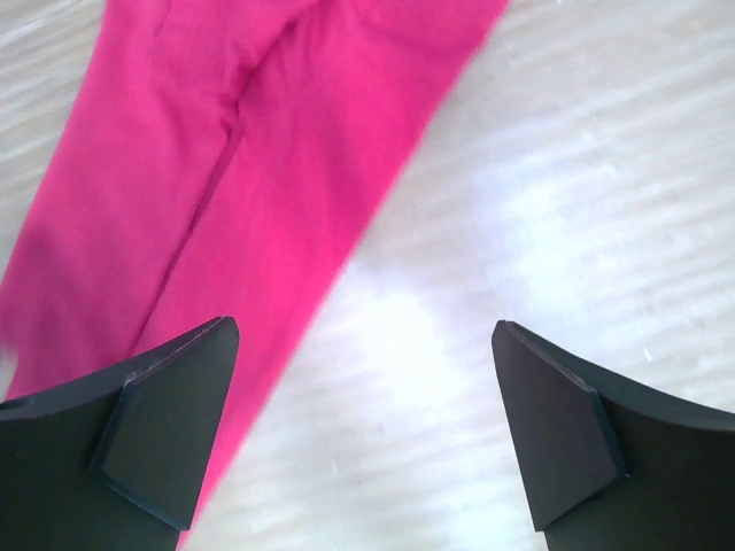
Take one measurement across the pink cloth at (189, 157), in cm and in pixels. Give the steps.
Physical size ≈ 19.9 cm
Edge pixels: (81, 92), (349, 253)
Size in the image = √((349 − 81)² + (253 − 92)²) = 313 px
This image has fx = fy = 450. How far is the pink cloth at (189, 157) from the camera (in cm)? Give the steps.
Depth = focal length × physical size ÷ size in the image = 450 × 19.9 ÷ 313 = 28.6 cm
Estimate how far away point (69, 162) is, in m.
0.294
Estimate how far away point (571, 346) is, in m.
0.320
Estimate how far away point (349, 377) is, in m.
0.333
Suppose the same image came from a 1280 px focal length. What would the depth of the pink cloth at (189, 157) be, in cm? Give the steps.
Depth = focal length × physical size ÷ size in the image = 1280 × 19.9 ÷ 313 = 81.4 cm
